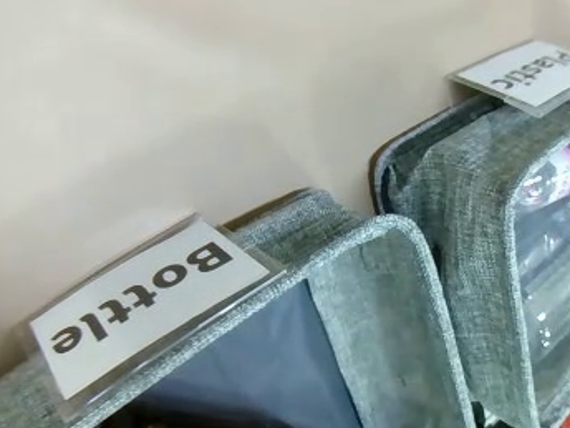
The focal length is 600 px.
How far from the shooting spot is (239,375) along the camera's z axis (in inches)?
14.20

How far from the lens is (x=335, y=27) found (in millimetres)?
373

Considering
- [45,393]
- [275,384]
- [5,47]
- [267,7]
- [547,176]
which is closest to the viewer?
[45,393]

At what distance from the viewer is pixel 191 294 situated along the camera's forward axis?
0.909 ft

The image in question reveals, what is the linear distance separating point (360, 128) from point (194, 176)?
0.121m

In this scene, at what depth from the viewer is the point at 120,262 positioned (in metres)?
0.316

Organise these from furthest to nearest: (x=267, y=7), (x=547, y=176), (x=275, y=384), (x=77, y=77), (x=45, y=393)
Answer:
(x=547, y=176)
(x=275, y=384)
(x=267, y=7)
(x=77, y=77)
(x=45, y=393)

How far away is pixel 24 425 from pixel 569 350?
0.415 m

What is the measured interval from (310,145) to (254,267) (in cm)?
11.9

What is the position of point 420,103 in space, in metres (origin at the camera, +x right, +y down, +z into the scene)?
(0.095, -0.080, 0.419)

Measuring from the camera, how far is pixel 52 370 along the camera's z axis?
25.5 cm

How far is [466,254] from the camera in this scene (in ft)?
1.157

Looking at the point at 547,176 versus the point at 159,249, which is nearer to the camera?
the point at 159,249

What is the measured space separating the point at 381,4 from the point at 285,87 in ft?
0.314

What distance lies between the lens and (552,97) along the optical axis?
1.272 ft

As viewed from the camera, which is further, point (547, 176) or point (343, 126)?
point (547, 176)

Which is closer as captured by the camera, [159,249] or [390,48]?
[159,249]

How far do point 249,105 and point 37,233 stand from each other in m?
0.140

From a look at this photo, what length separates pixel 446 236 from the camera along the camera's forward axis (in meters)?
0.363

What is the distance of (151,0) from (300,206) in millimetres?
145

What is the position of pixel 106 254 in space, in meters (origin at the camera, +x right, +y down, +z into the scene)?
(-0.097, 0.020, 0.316)

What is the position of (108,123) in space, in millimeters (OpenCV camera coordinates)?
(-93, -49, 307)

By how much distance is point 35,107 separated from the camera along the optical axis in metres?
0.286
